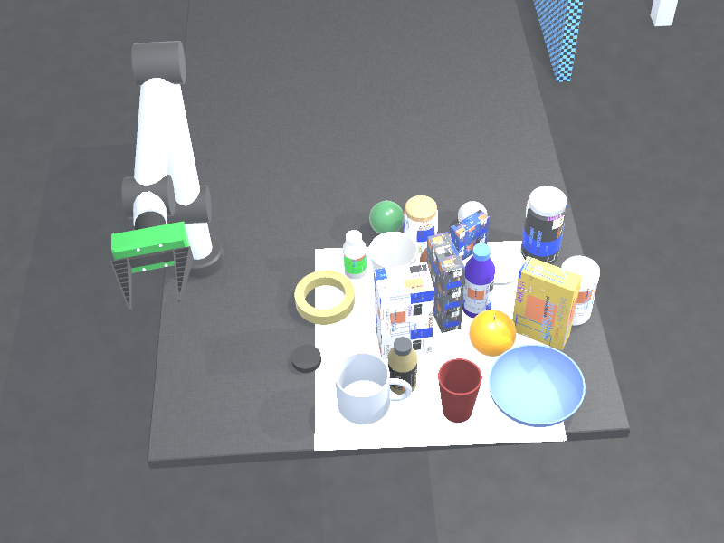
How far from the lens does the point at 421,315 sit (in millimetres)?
1696

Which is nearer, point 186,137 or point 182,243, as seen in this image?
point 182,243

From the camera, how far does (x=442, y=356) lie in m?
1.776

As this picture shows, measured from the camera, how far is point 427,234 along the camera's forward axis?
1.889 meters

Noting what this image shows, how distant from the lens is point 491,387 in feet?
5.554

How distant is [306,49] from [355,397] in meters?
1.029

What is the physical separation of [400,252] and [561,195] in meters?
0.307

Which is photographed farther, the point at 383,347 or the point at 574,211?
the point at 574,211

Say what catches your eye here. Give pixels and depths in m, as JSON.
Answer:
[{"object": "box", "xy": [404, 307], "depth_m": 1.671}, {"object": "bottle", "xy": [479, 281], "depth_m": 1.749}]

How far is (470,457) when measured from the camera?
8.499 ft

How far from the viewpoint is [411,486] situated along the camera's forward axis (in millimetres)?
2542

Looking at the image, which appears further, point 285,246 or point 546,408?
point 285,246

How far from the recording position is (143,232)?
1542mm

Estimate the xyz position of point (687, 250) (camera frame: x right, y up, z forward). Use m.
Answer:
(0.973, 0.064, 3.023)

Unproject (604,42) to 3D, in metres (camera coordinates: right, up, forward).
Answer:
(0.886, 0.836, 3.684)

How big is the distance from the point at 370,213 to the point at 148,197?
488mm

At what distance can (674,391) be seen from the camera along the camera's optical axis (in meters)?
2.701

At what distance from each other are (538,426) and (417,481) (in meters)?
0.964
